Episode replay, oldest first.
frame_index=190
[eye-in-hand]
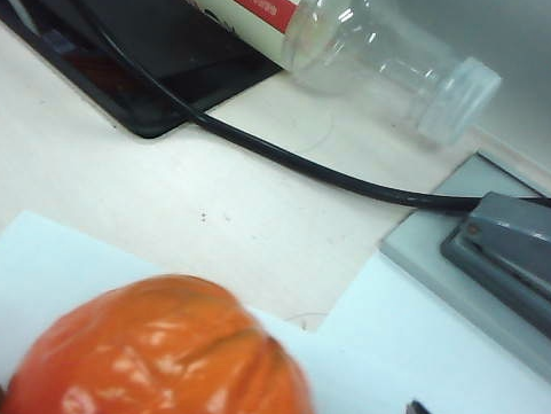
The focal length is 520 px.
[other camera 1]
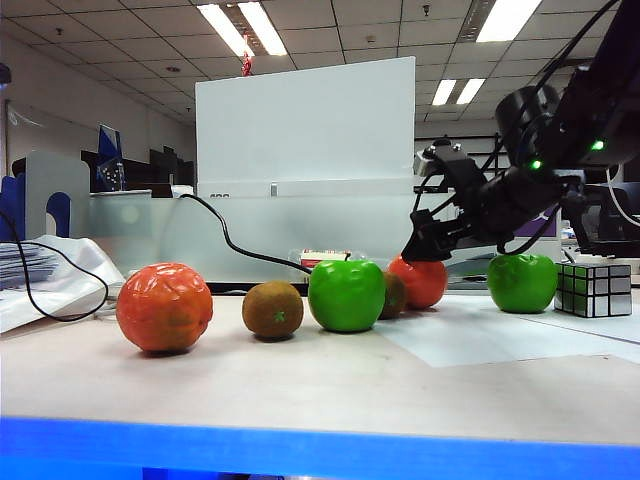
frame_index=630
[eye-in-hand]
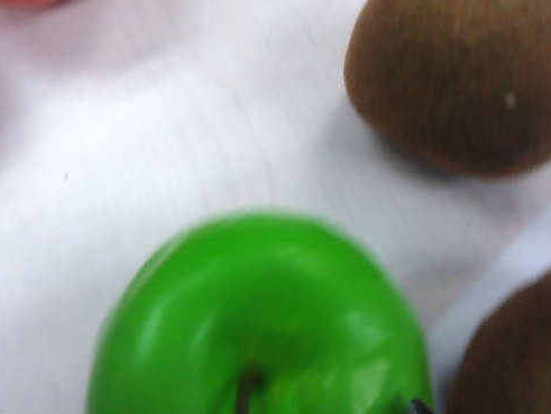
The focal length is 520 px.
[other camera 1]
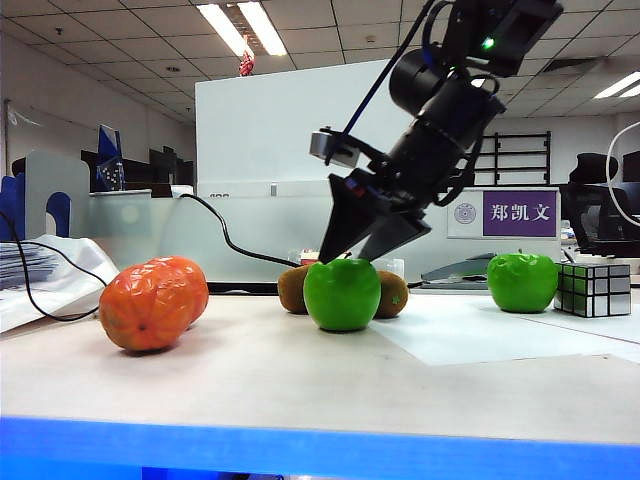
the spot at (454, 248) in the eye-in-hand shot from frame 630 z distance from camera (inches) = 7
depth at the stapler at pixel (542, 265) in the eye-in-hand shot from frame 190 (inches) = 8
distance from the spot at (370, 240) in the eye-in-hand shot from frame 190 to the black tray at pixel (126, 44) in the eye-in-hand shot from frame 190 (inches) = 6
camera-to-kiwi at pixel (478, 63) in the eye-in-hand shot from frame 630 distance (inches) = 5
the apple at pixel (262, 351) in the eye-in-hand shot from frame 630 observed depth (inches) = 4
